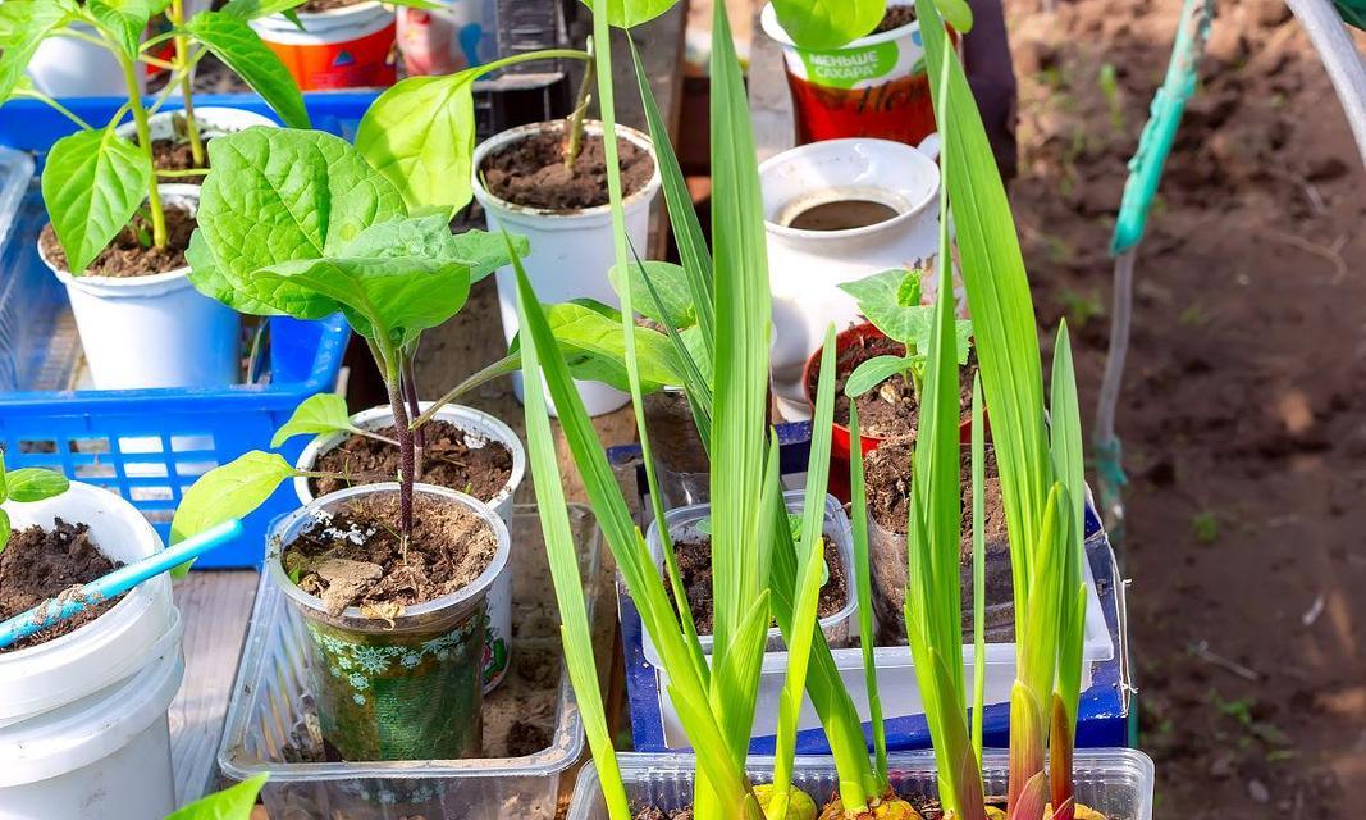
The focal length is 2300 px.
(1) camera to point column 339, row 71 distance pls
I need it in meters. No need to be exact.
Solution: 1.41m
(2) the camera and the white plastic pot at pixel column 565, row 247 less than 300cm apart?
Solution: yes
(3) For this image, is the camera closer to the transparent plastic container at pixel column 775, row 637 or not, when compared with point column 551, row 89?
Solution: yes
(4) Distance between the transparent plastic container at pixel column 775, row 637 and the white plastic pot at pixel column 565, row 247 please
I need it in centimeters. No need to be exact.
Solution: 29cm
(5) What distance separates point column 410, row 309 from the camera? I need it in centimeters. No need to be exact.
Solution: 92cm
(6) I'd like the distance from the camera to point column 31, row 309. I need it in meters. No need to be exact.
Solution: 1.30m
